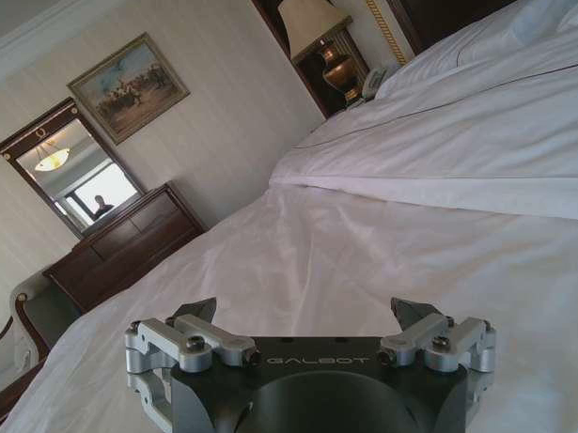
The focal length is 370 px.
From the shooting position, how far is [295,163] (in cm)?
129.9

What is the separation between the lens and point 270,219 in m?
1.007

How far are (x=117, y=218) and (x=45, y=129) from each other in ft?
3.305

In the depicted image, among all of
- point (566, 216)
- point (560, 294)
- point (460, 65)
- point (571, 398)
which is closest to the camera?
point (571, 398)

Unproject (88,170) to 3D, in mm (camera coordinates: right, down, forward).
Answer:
(-1730, -398, 3162)

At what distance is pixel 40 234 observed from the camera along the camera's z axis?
3.159 metres

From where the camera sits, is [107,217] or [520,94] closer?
[520,94]

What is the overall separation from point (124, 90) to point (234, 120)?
97.3 cm

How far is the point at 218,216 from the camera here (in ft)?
11.498

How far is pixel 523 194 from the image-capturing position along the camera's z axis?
0.380 m

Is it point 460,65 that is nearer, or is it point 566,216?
point 566,216

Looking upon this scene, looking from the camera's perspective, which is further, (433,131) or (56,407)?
(56,407)

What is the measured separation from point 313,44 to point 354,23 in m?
0.315

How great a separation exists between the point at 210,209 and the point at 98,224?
0.980 meters

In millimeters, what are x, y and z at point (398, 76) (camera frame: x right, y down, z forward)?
(458, -584, 1539)

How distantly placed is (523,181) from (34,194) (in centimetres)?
365.0

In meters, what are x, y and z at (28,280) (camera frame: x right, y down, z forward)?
(-1.903, 0.468, 2.654)

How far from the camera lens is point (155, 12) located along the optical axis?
3.156 meters

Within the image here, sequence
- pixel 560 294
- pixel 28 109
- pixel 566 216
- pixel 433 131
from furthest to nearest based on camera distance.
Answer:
pixel 28 109
pixel 433 131
pixel 566 216
pixel 560 294

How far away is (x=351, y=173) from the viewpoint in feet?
2.525

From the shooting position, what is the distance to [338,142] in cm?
103.4

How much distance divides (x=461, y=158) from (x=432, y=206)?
0.096 meters

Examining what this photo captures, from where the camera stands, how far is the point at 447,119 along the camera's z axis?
0.584 metres
